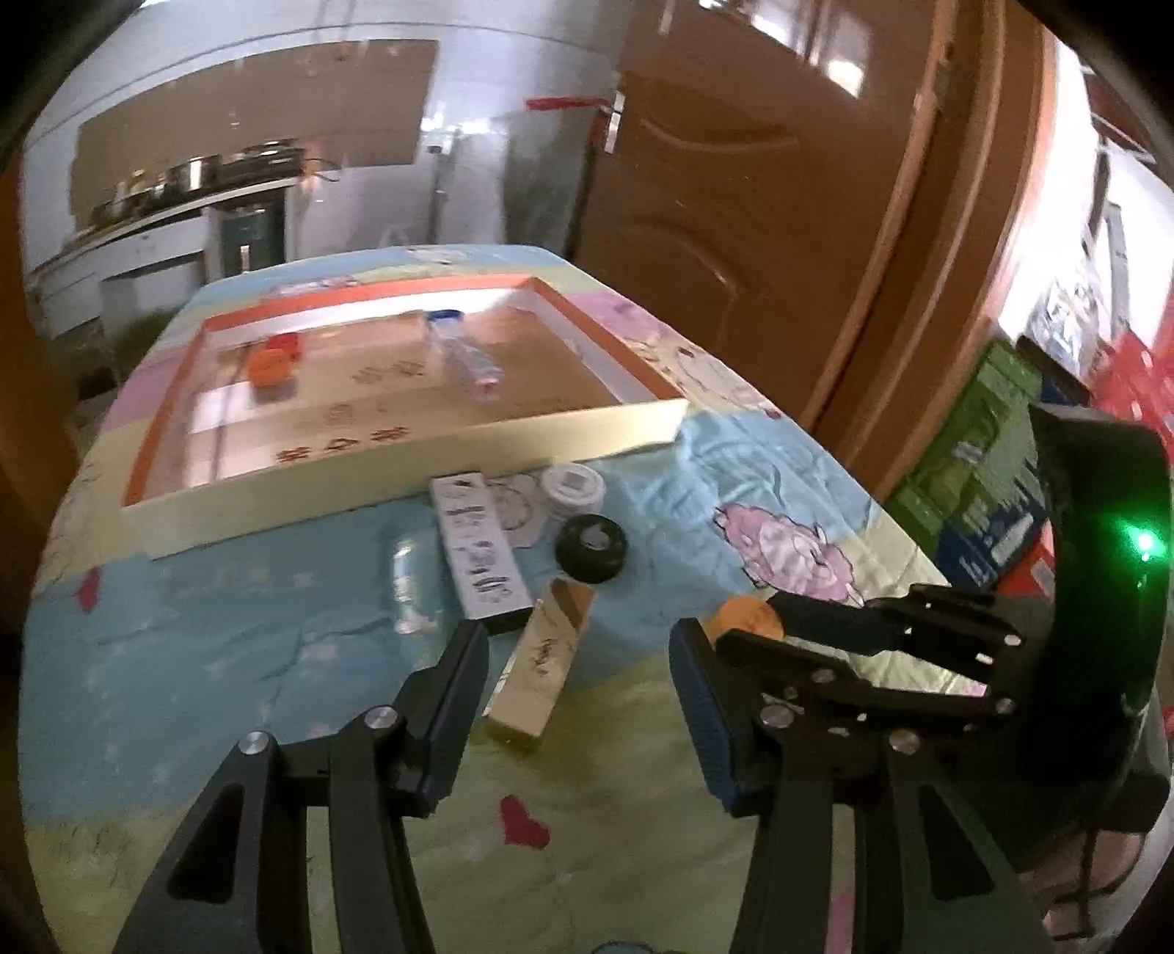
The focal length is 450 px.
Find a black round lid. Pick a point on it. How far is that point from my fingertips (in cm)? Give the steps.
Where the fingertips would meet: pixel (581, 630), depth ≈ 13.1 cm
Black round lid: pixel (591, 549), depth ≈ 18.3 cm
Ahead = object depth − fingertip depth = 18.3 − 13.1 = 5.2 cm
Right of the fingertips ≈ 0.4 cm
Down from the fingertips ≈ -2.0 cm
Total distance = √(ahead² + right² + down²) = √(5.2² + 0.4² + (-2.0)²) = 5.6 cm
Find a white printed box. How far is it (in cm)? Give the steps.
Pixel: (479, 552)
Edge pixels: (448, 562), (508, 544)
Apparent span = √((508 − 448)² + (562 − 544)²) = 63 px
Actual span ≈ 2.5 cm
Depth = focal length × actual span ÷ apparent span = 450 × 2.5 ÷ 63 = 17.9 cm
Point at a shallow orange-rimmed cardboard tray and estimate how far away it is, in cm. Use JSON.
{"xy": [412, 470], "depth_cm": 18.9}
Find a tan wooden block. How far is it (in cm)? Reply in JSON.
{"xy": [547, 665], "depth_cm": 13.8}
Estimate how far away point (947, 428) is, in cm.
48.5
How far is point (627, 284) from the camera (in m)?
0.93
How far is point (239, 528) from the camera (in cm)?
15.7
